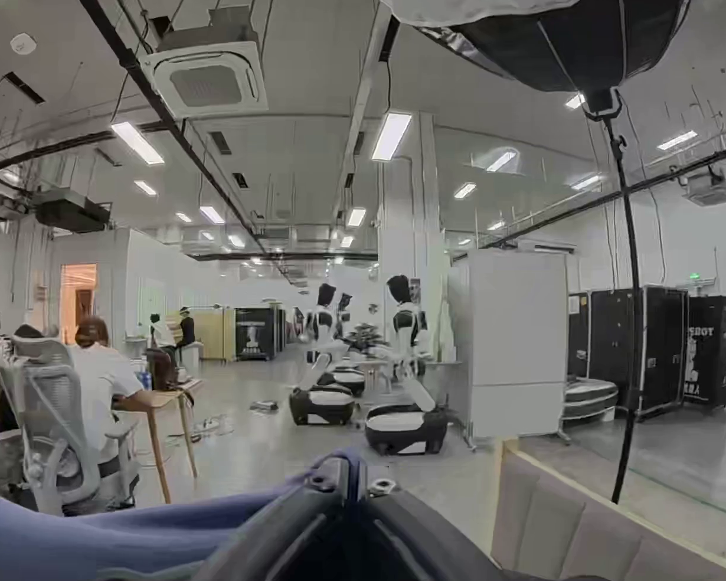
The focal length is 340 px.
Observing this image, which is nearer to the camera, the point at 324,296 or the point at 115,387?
the point at 115,387

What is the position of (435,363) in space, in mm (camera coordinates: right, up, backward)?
(693, -691, -3111)

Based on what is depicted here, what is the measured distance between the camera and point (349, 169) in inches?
256.96

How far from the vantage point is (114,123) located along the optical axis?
2.88 metres

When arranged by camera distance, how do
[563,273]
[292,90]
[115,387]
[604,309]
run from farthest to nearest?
[292,90] → [604,309] → [563,273] → [115,387]

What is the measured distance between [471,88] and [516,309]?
13.606 feet

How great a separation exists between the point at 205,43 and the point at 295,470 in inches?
134.67

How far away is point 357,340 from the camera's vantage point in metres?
2.70

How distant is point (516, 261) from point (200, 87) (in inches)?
126.97

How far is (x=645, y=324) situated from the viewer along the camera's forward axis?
2.71 m

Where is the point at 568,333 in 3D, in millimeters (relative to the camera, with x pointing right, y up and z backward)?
(1915, -370, -2746)

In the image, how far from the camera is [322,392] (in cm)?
352.7

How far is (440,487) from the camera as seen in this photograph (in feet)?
6.55

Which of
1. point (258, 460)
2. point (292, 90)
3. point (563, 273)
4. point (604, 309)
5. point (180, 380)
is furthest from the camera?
point (292, 90)

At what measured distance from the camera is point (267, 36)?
3582 millimetres

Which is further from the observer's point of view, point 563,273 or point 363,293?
point 363,293

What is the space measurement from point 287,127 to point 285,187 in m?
2.10

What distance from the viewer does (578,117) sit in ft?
16.61

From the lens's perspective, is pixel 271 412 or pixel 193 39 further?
pixel 271 412

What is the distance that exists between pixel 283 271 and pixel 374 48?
17.129ft

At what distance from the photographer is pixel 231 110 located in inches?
114.29

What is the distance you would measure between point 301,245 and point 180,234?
2972mm

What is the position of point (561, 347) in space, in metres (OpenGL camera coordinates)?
(1.833, -0.498, -2.722)
